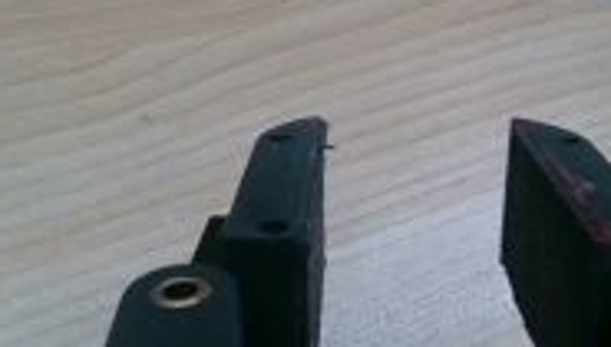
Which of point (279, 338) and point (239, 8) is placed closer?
point (279, 338)

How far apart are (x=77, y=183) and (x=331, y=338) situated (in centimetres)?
6.5

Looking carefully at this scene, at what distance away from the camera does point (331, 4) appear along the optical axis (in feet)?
0.678

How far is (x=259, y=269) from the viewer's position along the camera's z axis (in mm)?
75

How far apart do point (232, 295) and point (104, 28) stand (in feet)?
0.465

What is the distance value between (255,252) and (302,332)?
0.010 m

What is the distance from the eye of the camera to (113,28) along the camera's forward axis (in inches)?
7.63

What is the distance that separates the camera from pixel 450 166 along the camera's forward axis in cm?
16.9

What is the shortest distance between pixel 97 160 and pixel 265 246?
100 millimetres

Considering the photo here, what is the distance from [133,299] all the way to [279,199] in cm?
2.0

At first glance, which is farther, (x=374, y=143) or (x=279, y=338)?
(x=374, y=143)

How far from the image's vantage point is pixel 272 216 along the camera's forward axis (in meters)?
0.078

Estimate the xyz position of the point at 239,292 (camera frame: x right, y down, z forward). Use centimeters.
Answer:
(-0.7, 1.2, 7.6)

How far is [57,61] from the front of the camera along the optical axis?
18.4 centimetres

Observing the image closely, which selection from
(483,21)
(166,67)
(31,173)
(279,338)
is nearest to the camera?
(279,338)

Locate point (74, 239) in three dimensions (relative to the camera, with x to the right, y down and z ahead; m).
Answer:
(-0.047, 0.013, 0.150)

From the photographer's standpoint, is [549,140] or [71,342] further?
[71,342]

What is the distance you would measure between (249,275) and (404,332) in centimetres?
7.3

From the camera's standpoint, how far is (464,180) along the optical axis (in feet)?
0.546

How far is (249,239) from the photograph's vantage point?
7.4 centimetres

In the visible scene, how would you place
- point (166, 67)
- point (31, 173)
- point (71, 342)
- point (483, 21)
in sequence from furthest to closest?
point (483, 21) > point (166, 67) > point (31, 173) > point (71, 342)

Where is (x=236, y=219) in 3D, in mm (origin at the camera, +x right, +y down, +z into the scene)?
(-7, 5, 78)

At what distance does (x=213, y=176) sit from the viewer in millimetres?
163
